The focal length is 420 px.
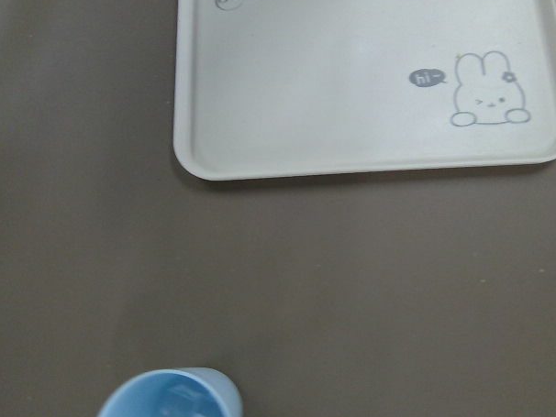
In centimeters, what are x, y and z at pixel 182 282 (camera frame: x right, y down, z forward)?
(-7.2, 5.6, 32.0)

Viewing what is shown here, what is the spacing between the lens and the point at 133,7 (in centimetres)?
37.7

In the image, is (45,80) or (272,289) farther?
(45,80)

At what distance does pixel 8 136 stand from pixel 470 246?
38.2cm

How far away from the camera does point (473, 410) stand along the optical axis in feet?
0.943

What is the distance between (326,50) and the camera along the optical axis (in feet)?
1.158

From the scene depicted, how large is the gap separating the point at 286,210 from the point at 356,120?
9.1cm

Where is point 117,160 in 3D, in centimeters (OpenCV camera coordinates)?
(-13.1, -3.9, 34.6)

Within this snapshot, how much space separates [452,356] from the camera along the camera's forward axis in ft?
0.970

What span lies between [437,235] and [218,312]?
6.74 inches

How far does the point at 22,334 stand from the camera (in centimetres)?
32.0

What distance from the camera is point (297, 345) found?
305 mm

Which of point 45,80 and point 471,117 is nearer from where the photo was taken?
point 471,117

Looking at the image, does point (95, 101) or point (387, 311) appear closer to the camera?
point (387, 311)

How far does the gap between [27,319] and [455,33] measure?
409mm

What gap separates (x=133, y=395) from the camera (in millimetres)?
246

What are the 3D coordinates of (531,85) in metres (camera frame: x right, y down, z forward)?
(0.201, -0.097, 0.333)

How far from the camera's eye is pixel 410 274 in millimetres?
310

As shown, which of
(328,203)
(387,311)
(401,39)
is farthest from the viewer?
(401,39)

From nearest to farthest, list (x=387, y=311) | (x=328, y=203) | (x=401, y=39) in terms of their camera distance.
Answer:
1. (x=387, y=311)
2. (x=328, y=203)
3. (x=401, y=39)

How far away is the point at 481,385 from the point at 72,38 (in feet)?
1.410

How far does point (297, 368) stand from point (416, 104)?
0.221 m

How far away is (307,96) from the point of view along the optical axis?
345 millimetres
